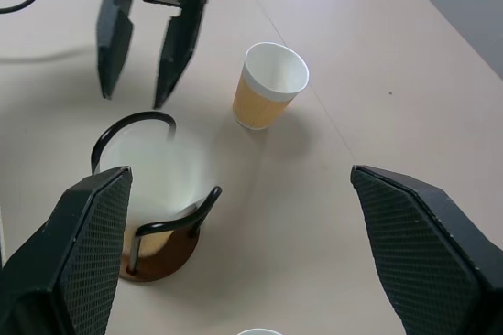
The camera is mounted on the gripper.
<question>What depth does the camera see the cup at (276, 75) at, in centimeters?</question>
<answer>Approx. 40.9 cm</answer>
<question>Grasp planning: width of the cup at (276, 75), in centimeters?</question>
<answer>Approx. 6.1 cm</answer>
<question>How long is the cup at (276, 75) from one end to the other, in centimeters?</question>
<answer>Approx. 10.0 cm</answer>
